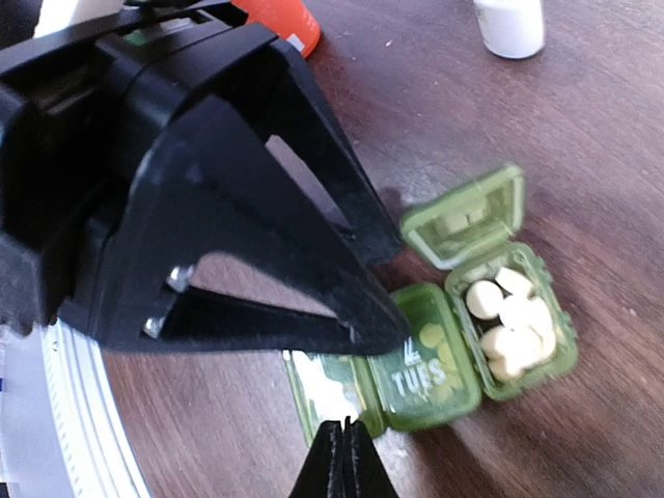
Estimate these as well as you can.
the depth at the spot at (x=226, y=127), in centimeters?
5.3 cm.

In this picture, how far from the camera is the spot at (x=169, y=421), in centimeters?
16.5 cm.

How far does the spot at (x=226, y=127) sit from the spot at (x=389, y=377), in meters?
0.079 m.

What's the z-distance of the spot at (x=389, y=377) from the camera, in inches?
3.8 in.

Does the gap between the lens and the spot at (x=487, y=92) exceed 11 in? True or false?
False.

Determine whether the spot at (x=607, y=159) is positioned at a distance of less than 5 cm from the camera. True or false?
False.

